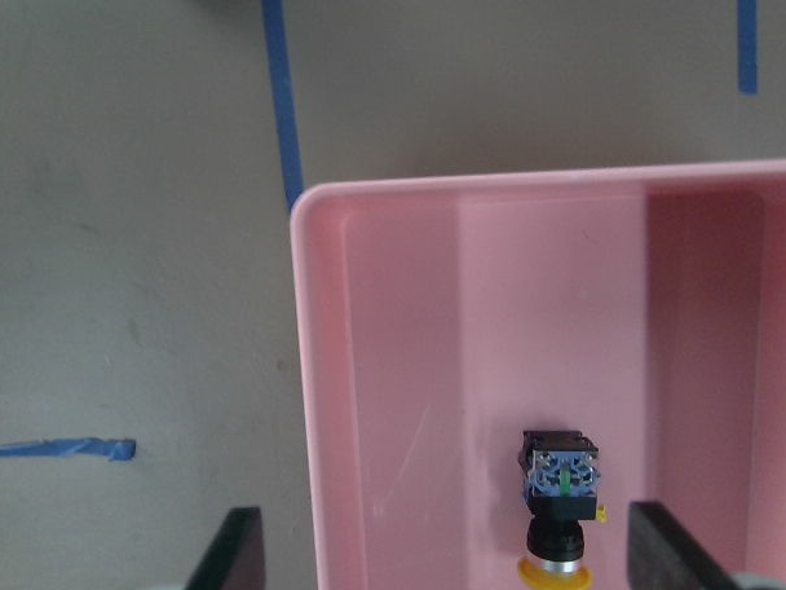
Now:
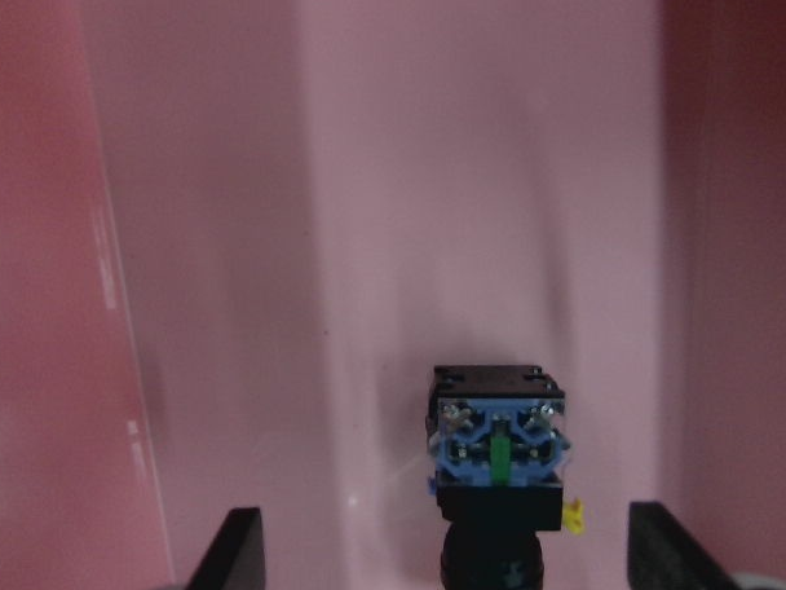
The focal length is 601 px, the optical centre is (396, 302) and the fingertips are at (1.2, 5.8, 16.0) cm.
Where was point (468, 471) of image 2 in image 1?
[548, 488]
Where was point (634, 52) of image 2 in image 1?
[633, 269]
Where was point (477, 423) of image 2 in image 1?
[553, 464]
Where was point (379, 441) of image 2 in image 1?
[490, 472]
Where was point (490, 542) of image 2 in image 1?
[558, 526]
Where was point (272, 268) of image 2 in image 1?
[435, 376]
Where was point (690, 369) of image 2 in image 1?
[664, 430]
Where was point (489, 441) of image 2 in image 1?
[559, 473]
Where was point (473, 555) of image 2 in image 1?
[548, 533]
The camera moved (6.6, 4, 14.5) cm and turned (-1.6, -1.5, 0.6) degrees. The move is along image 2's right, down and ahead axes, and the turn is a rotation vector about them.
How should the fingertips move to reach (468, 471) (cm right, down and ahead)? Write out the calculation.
Match in image 1: (548, 488)
Lens distortion: small
With the camera's turn undone = (548, 488) rotated by (1.6, 1.5, -0.6) degrees = (565, 469)
Parallax in x = 565 - 468 = 97 px
Pixels from centre = 565 - 396 = 169 px
Depth = (focal length * move right - pixels from centre * move ahead) / parallax = (601 * 6.6 - 169 * 14.5) / 97 = (3966.6 - 2450.5) / 97 = 1516.1 / 97 = 15.6 cm
Right of the camera = (x - centre x) * depth / focal length = (468 - 396) * 15.6 / 601 = 1.9 cm
Down from the camera = (y - centre y) * depth / focal length = (471 - 302) * 15.6 / 601 = 4.4 cm
Offset = (right, down, depth) - fingertips = (1.9, 4.4, 15.6) - (1.2, 5.8, 16.0) = (0.7, -1.4, -0.4) cm
Would closing now pinch that exact spot? maybe
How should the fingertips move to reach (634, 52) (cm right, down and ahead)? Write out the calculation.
Match in image 1: (633, 269)
Lens distortion: small
With the camera's turn undone = (633, 269) rotated by (1.6, 1.5, -0.6) degrees = (651, 249)
Parallax in y = 249 - 52 = 197 px
Pixels from centre = 249 - 302 = -53 px
Depth = (focal length * move down - pixels from centre * move ahead) / parallax = (601 * 4 - (-53) * 14.5) / 197 = (2404 - (-768.5)) / 197 = 3172.5 / 197 = 16.1 cm
Right of the camera = (x - centre x) * depth / focal length = (634 - 396) * 16.1 / 601 = 6.4 cm
Down from the camera = (y - centre y) * depth / focal length = (52 - 302) * 16.1 / 601 = -6.7 cm
Offset = (right, down, depth) - fingertips = (6.4, -6.7, 16.1) - (1.2, 5.8, 16.0) = (5.2, -12.5, 0.1) cm
Would closing now pinch that exact spot? no
